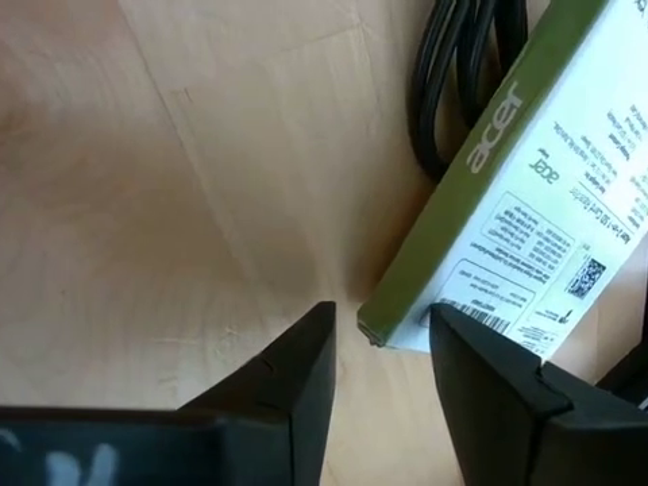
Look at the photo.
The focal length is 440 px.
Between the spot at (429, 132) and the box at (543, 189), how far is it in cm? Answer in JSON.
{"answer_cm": 3.0}
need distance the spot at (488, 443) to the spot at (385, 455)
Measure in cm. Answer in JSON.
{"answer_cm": 8.2}
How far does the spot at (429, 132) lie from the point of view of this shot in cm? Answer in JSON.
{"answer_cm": 10.9}
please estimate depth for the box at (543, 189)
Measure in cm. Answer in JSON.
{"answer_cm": 10.3}
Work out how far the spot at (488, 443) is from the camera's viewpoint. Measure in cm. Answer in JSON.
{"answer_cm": 7.1}
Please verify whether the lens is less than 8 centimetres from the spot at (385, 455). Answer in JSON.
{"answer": false}
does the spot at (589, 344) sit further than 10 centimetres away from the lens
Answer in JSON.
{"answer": true}
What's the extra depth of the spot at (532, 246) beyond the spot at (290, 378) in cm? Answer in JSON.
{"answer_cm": 4.4}
